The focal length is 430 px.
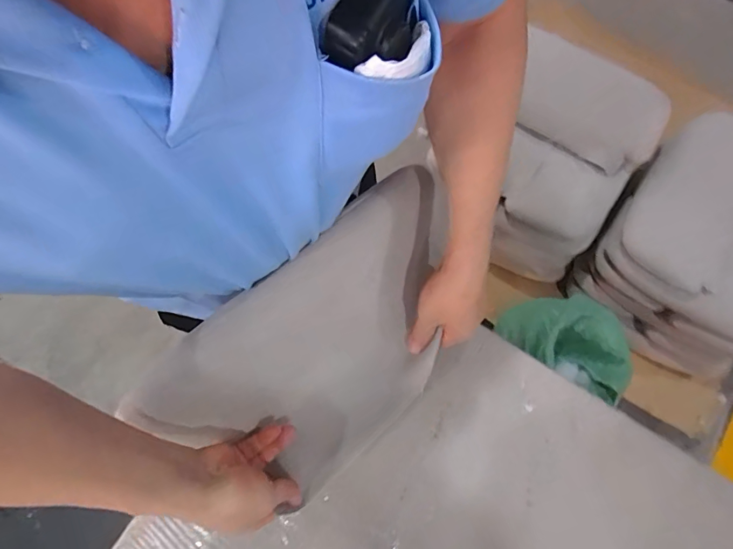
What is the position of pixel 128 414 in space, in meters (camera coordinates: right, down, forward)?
(-0.230, 0.136, 0.412)

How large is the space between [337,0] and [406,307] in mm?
370

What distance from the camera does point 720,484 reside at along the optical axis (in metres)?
0.528

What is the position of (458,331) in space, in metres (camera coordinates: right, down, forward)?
(0.106, 0.066, 0.494)

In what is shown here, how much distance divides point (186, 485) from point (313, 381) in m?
0.173

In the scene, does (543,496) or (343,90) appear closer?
(343,90)

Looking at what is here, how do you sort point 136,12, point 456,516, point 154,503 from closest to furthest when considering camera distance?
point 136,12
point 154,503
point 456,516

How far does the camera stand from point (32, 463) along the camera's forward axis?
299 mm

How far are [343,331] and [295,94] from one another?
1.075 feet

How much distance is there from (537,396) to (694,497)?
201mm

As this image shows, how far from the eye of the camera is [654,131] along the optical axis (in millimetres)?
933

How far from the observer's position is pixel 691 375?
1.157 metres

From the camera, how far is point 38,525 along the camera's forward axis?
1234 millimetres

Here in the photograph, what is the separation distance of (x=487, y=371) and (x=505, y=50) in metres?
0.390

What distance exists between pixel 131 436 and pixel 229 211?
0.233 meters

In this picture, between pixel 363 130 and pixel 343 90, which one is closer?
pixel 343 90

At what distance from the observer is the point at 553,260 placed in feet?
3.610

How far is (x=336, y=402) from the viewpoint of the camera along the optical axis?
50.8cm

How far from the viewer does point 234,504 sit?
1.270ft

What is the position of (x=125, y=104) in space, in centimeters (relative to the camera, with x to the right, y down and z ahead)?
(-10.5, -7.4, 18.5)

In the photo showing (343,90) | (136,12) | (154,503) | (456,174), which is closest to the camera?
(136,12)

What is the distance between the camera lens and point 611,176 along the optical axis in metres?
0.975

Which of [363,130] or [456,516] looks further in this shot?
[456,516]
